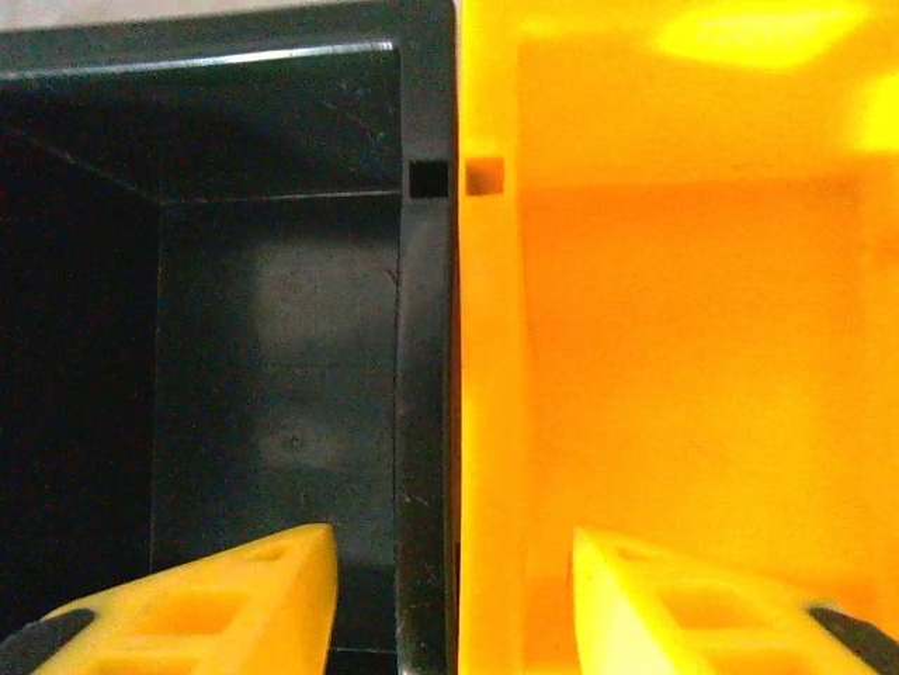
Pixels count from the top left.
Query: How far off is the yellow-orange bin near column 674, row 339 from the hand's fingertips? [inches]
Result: 3.9 inches
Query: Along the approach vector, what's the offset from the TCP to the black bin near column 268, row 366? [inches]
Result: 3.5 inches
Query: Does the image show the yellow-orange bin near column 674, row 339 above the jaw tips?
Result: yes
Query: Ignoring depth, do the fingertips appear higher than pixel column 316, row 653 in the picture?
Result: yes
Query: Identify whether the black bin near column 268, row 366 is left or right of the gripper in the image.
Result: left
